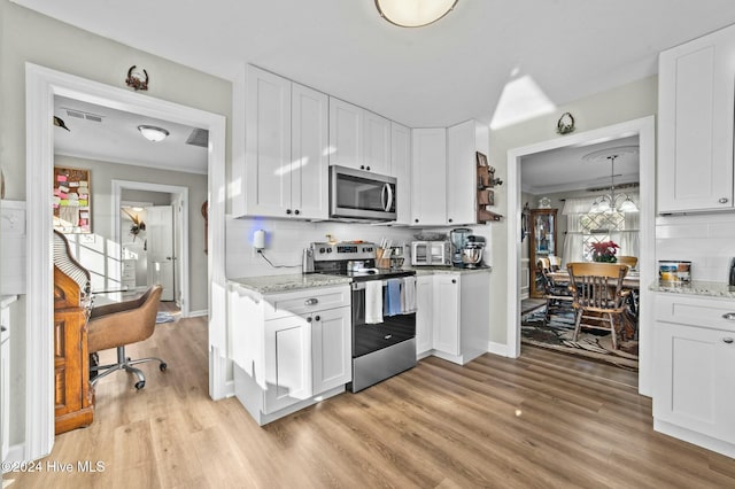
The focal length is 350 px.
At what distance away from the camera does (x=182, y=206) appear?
5418mm

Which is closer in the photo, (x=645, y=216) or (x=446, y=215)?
(x=645, y=216)

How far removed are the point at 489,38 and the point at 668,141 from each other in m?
1.43

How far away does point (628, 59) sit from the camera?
2.56 m

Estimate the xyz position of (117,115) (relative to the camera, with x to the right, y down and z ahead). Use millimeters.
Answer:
(-2414, -1249, 3430)

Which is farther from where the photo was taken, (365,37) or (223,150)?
(223,150)

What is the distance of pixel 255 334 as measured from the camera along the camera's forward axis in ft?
7.82

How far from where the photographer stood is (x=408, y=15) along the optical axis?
1.92 metres

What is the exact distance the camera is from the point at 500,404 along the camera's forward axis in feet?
8.64

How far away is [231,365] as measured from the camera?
2807 mm

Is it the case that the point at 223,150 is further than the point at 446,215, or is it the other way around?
the point at 446,215

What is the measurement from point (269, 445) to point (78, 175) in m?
4.44

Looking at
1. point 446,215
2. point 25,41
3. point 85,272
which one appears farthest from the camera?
point 446,215

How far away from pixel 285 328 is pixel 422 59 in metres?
2.14

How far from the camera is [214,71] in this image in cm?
269

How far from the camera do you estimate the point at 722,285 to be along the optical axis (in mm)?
2383

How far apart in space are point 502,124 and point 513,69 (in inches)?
41.0

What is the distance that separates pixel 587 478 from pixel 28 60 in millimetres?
3914

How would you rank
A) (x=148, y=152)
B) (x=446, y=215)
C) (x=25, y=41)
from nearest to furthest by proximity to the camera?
(x=25, y=41), (x=446, y=215), (x=148, y=152)

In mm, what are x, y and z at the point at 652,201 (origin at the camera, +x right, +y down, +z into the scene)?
(2195, -331, 2729)

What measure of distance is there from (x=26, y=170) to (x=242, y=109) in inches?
52.3

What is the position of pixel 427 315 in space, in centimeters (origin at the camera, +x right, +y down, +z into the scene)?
(59, 69, 346)

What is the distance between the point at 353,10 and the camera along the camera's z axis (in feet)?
6.84
